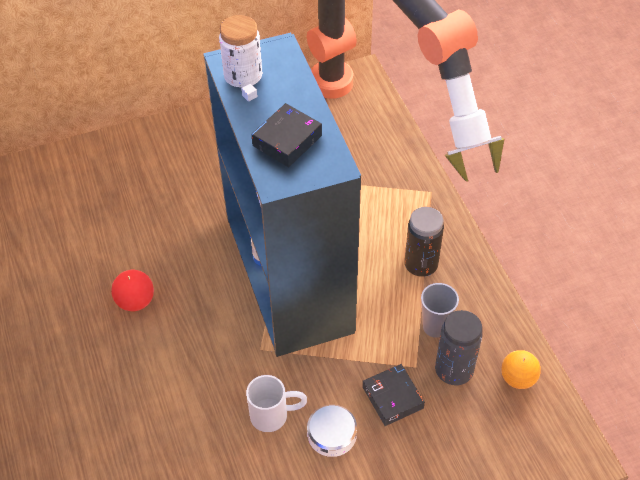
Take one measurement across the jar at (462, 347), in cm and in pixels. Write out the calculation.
Real span ≈ 6.7 cm
Endpoints: (439, 343), (478, 351)
Apparent span = sqrt((478 - 439)^2 + (351 - 343)^2) = 40 px
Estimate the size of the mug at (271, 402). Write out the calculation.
Real span ≈ 8.9 cm
Endpoints: (252, 380), (286, 418)
Apparent span = sqrt((286 - 252)^2 + (418 - 380)^2) = 51 px
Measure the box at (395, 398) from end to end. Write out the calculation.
Real span ≈ 8.9 cm
Endpoints: (381, 372), (405, 416)
Apparent span = sqrt((405 - 381)^2 + (416 - 372)^2) = 50 px
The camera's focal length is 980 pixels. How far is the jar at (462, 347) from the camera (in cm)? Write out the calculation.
Distance from the camera = focal length * real span / apparent span = 980 * 6.7 / 40 = 164.2 cm
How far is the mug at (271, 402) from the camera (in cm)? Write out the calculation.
Distance from the camera = focal length * real span / apparent span = 980 * 8.9 / 51 = 171.0 cm
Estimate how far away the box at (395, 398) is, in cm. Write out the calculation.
Distance from the camera = focal length * real span / apparent span = 980 * 8.9 / 50 = 174.4 cm
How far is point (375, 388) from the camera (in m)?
1.718
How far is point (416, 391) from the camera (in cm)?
171.4
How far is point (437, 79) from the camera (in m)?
3.145
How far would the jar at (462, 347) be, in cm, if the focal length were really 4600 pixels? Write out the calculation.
Distance from the camera = focal length * real span / apparent span = 4600 * 6.7 / 40 = 770.5 cm
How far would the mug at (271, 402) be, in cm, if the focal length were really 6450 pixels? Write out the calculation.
Distance from the camera = focal length * real span / apparent span = 6450 * 8.9 / 51 = 1125.6 cm
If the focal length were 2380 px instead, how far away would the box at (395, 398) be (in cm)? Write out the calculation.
Distance from the camera = focal length * real span / apparent span = 2380 * 8.9 / 50 = 423.6 cm
